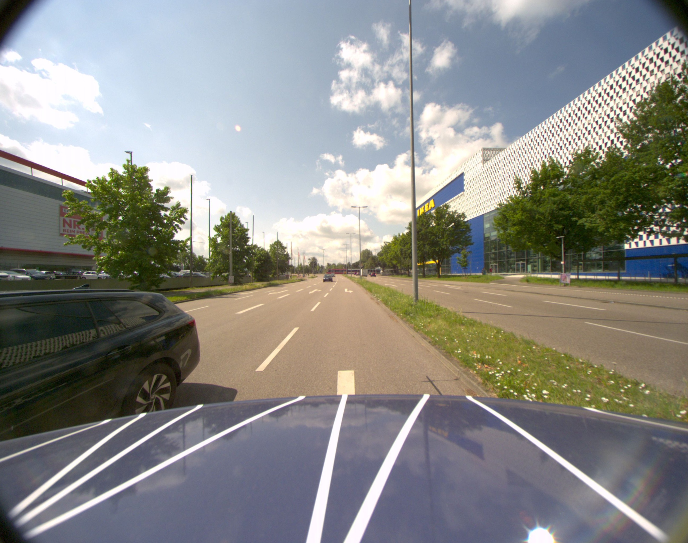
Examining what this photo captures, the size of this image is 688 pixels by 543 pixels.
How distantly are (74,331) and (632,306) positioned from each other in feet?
62.7

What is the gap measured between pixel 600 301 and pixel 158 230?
30.5 metres

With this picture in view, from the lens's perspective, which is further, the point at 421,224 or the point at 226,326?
the point at 421,224

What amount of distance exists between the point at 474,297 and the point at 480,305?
13.1ft

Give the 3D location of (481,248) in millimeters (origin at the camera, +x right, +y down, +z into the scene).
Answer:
(35046, -6634, 62244)

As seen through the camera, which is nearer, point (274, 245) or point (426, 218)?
point (426, 218)

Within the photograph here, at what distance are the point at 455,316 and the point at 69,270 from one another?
93246 millimetres

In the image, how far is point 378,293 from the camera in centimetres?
1591

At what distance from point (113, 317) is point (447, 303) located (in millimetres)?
12371

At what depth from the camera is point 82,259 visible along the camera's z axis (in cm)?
6905

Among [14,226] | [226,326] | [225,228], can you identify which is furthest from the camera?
[14,226]

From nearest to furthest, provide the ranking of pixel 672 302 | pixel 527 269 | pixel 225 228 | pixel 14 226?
pixel 672 302
pixel 225 228
pixel 527 269
pixel 14 226

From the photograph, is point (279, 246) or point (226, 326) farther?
point (279, 246)

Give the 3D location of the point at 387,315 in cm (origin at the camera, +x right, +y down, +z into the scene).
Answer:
(156, 155, 903)

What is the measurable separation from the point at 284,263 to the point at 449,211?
129ft

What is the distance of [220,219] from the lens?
3367 centimetres

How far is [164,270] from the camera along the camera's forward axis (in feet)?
68.2

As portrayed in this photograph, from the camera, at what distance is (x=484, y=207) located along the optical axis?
60.6 m

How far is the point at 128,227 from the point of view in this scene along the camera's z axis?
684 inches

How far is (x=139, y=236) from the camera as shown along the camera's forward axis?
688 inches

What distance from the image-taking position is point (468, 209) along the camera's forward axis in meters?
67.7

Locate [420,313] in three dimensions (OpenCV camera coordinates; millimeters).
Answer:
(2350, 1248, 7597)

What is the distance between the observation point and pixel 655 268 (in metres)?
29.0
